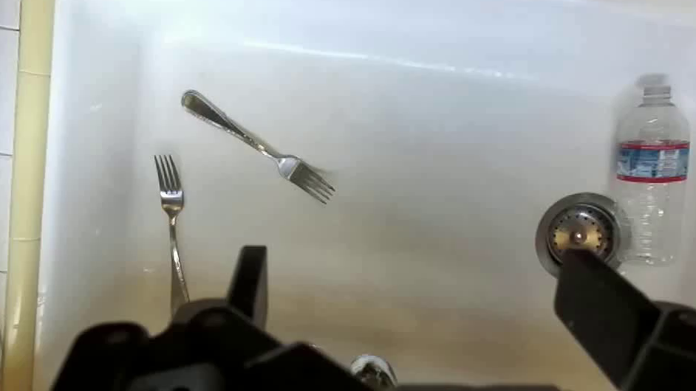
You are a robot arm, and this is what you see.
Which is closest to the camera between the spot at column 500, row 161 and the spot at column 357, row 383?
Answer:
The spot at column 357, row 383
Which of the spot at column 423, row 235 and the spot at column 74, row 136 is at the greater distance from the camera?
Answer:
The spot at column 423, row 235
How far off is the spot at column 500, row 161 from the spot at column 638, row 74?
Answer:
16.8 centimetres
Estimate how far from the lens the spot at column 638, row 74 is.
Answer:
62.5 centimetres
